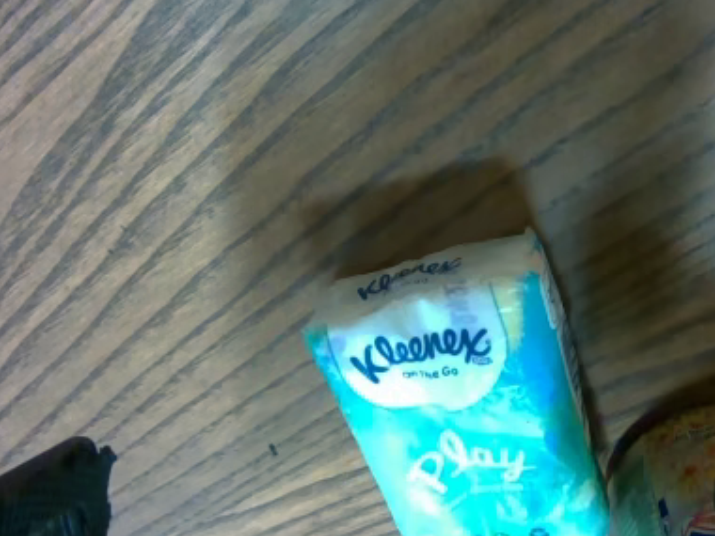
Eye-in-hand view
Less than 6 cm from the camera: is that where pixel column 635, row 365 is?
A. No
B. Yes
A.
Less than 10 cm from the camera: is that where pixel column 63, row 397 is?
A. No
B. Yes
A.
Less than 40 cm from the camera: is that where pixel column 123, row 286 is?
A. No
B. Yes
B.
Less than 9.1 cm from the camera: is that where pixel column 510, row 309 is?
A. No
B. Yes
A.
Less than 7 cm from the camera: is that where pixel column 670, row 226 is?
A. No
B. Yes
A.
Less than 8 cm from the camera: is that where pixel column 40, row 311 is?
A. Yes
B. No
B.
